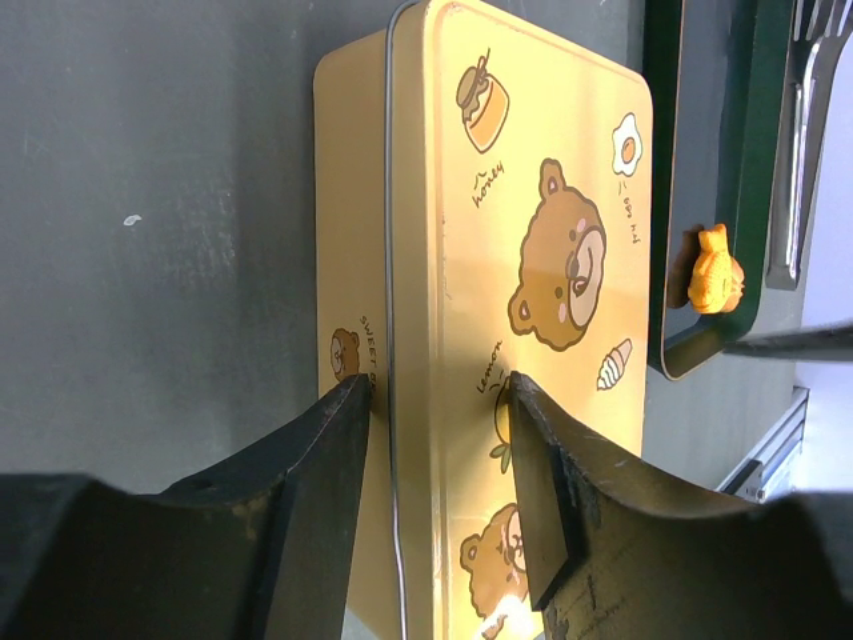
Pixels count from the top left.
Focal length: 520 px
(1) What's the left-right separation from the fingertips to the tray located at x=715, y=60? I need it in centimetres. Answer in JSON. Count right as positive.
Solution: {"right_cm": 18.2}
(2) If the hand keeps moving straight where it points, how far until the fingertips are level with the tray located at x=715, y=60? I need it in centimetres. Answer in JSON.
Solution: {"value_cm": 27.1}
